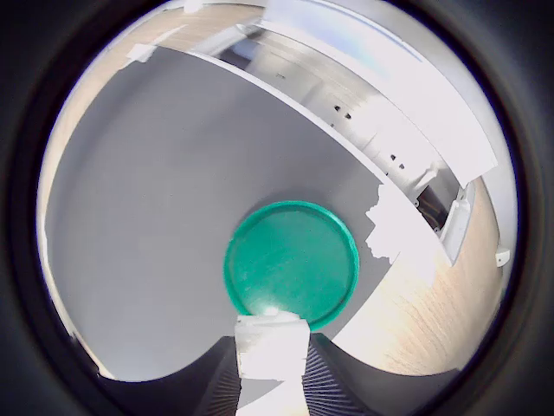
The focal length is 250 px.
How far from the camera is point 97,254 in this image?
0.144m

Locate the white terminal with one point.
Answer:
[270, 344]

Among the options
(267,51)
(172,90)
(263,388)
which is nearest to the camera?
(263,388)

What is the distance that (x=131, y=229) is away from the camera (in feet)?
0.491

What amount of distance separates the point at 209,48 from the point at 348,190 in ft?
0.665

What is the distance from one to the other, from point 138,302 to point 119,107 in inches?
7.47

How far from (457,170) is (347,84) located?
0.534 feet

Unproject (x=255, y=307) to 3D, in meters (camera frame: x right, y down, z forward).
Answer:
(-0.015, 0.059, 0.148)

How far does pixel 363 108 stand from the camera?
25.3 cm

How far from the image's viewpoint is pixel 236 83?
169 millimetres

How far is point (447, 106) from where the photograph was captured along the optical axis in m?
0.139

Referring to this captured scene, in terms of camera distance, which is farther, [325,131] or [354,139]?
[354,139]

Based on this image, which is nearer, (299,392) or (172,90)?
(299,392)

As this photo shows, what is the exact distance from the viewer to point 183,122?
162 millimetres

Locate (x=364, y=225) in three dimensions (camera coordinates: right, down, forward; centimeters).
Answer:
(5.9, 0.7, 16.1)

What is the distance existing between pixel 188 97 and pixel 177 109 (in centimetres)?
1.4

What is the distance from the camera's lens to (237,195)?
6.22 inches

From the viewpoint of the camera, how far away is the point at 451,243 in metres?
0.167
